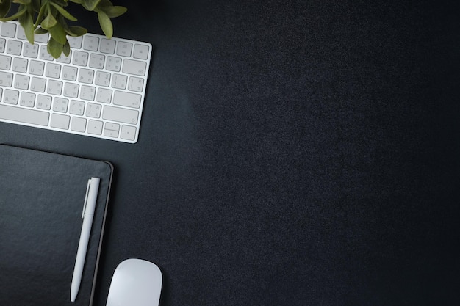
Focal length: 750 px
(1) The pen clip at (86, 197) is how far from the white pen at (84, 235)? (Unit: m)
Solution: Around 0.043 meters, point to point.
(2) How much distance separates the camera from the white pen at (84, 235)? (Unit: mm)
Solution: 849 millimeters or so.
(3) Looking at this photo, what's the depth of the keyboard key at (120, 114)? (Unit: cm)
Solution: Its depth is about 86.8 centimeters.
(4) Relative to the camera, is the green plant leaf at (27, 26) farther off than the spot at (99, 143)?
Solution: no
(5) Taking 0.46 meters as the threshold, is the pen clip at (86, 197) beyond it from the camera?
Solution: yes
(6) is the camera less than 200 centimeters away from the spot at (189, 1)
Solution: yes
